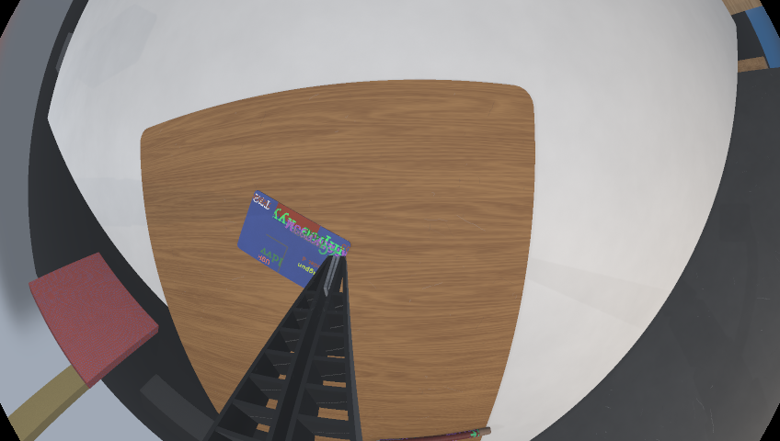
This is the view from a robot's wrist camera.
The distance from the fingertips to the card is 2.9 inches.
Considering the pen and the surface at <549, 109>, the one nearest the gripper tips turns out to be the surface at <549, 109>.
In the wrist camera image, pointing straight at the surface at <560, 16> requires the gripper to move up.
In the gripper's forward direction, the gap from the tips to the surface at <560, 16> measures 4.2 inches.
Measured from the fingertips, the surface at <329, 164> is 2.9 inches away.
Relative to the jaws, the side-to-side position of the surface at <560, 16> is 6.6 inches to the right.
